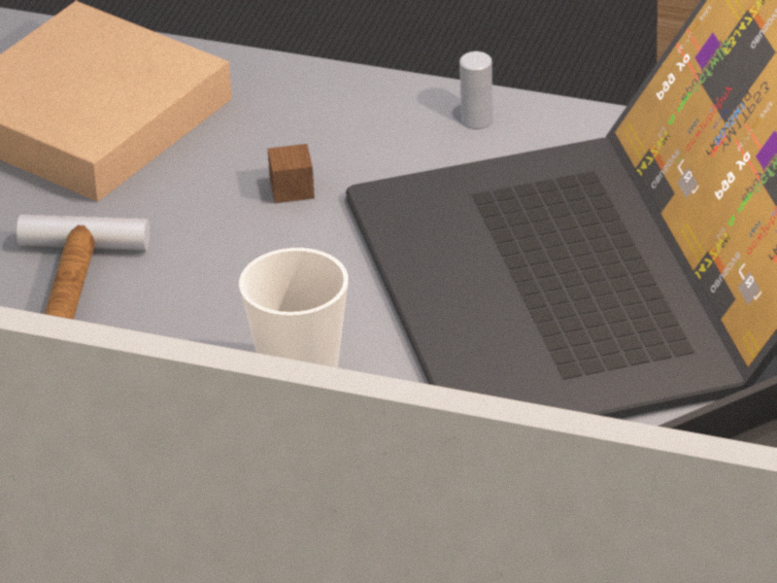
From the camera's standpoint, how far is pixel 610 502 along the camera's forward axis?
2071mm

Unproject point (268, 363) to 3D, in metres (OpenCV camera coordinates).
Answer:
(-0.072, 0.043, 2.109)

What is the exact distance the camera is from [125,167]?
3081 mm

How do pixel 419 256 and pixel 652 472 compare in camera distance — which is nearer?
pixel 652 472

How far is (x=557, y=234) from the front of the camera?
2.983 meters

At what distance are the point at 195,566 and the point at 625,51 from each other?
9.090 feet

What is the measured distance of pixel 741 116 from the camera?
293.4cm

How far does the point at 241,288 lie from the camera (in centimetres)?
280.7

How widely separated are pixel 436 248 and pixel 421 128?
0.634ft

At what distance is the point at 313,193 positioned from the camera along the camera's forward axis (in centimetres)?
305.4

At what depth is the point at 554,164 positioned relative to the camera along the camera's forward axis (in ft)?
10.055

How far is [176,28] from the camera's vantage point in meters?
4.989

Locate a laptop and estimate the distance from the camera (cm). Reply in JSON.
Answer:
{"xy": [604, 242], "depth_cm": 297.2}

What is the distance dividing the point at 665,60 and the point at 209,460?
1009 mm

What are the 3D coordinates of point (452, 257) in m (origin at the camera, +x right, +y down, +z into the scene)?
(0.054, -0.028, 2.964)

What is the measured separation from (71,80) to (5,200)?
0.456 feet

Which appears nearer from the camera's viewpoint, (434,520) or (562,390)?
(434,520)

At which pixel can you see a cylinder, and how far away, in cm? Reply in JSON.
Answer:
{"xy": [476, 89], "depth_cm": 310.5}
